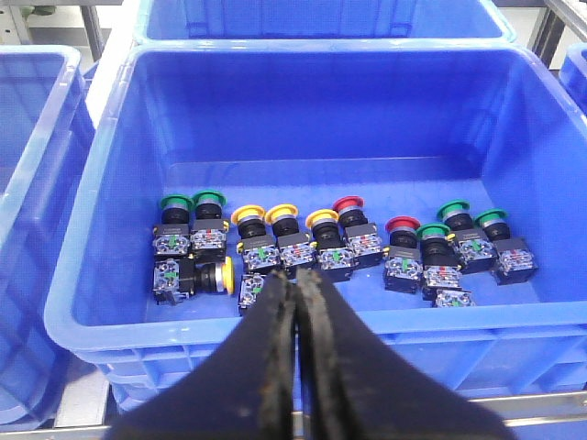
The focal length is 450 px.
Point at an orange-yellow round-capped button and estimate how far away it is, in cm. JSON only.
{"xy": [249, 210], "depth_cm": 49.0}
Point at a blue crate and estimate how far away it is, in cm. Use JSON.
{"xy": [48, 130], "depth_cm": 37.4}
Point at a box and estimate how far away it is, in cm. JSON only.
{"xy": [163, 18], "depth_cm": 58.2}
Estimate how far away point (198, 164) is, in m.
0.572
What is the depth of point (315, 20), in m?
0.781
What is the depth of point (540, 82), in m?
0.448
